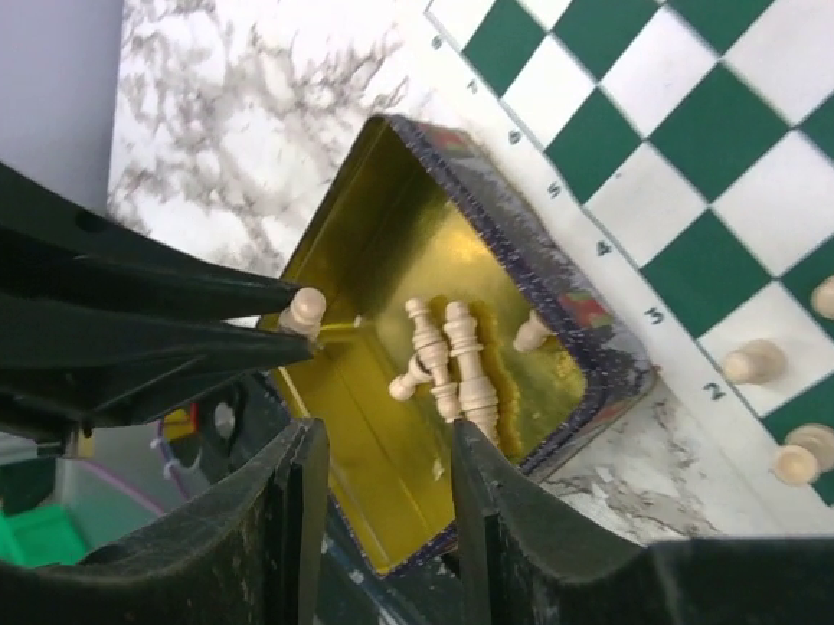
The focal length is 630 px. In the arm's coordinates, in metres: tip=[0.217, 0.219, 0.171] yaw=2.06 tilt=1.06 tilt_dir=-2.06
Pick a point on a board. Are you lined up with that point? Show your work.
Board: pixel (743, 144)
Spot straight below the gripper: (635, 381)
Error right in the picture ≈ 0.030 m
Error up in the picture ≈ 0.087 m
Picture right, in the arm's axes = (cos(yaw), sin(yaw)) = (cos(2.06), sin(2.06)) = (-0.470, 0.883)
Picture up, in the arm's axes = (-sin(yaw), cos(yaw)) = (-0.883, -0.470)
Move = error right · picture right + error up · picture up = 0.030 · (-0.470, 0.883) + 0.087 · (-0.883, -0.470) = (-0.091, -0.014) m
New position = tip + move = (0.217, 0.219) + (-0.091, -0.014) = (0.126, 0.205) m
Distance to move = √((-0.091)² + (-0.014)²) = 0.092 m
Lined up (within 0.02 m)? 0.092 ≥ 0.02, so no
